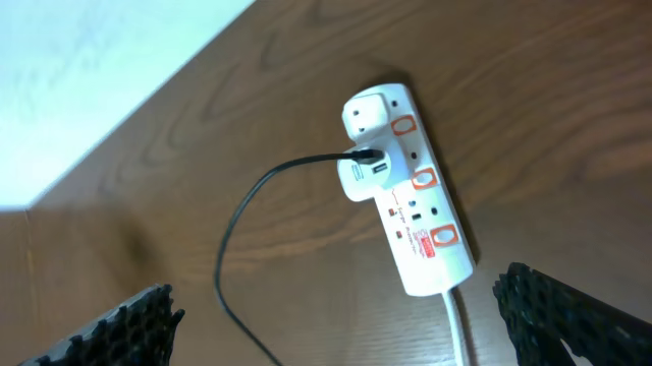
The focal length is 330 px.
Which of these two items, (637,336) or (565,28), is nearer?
(637,336)

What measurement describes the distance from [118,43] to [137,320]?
511 millimetres

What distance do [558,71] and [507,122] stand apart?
52 millimetres

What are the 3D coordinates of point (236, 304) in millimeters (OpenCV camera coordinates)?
(-126, 181, 482)

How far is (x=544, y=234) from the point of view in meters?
0.270

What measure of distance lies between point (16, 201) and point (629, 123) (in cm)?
130.7

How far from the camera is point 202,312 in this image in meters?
0.529

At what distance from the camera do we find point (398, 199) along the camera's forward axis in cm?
31.3

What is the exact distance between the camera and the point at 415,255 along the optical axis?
305 mm

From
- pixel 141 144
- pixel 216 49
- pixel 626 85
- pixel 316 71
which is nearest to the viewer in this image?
pixel 626 85

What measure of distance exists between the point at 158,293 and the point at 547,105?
30.3cm

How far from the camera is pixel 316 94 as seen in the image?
0.394m

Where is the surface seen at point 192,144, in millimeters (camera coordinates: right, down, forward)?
(-213, -59, 536)

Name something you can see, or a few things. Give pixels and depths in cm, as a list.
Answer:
- white adapter (359, 175): 30.3 cm

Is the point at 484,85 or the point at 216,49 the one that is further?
the point at 216,49

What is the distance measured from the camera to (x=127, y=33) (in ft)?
1.477

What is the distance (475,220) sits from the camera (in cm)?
29.9

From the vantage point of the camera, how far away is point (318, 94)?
0.392m
